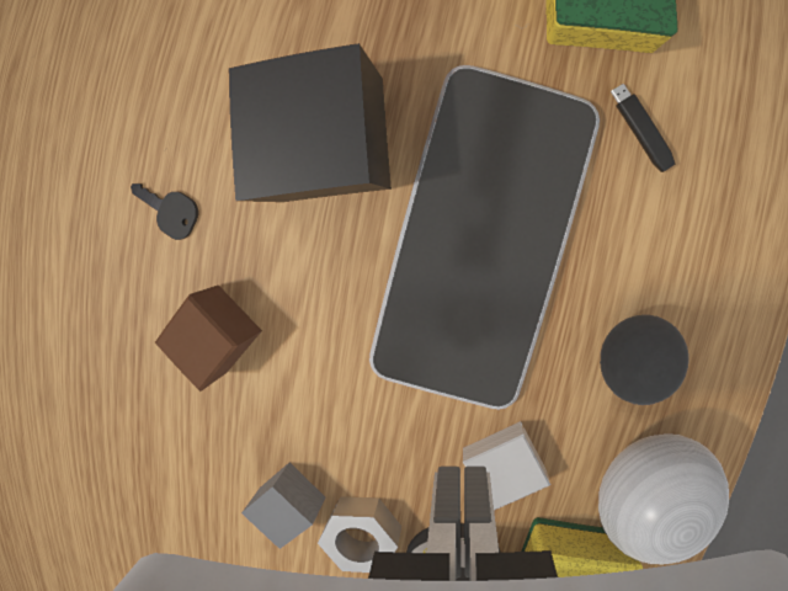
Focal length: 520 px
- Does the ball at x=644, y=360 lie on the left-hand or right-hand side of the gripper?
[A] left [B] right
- B
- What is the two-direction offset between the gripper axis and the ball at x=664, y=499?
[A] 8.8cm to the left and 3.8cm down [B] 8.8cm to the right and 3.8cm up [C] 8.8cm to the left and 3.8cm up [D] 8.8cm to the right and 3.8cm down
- D
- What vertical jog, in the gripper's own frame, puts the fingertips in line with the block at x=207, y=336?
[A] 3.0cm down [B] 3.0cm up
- B
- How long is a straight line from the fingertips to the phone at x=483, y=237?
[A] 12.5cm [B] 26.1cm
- A
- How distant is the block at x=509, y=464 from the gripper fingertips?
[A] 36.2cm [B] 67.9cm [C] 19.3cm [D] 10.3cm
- D
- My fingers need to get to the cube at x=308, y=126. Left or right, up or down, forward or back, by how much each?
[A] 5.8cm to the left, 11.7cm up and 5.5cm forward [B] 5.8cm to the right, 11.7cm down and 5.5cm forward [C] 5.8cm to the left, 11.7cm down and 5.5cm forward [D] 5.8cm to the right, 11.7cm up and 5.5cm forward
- A
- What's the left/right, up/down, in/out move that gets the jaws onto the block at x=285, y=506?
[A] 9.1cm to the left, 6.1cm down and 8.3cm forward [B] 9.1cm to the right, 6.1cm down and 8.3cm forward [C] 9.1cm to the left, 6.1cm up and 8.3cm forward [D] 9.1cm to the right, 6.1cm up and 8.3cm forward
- A
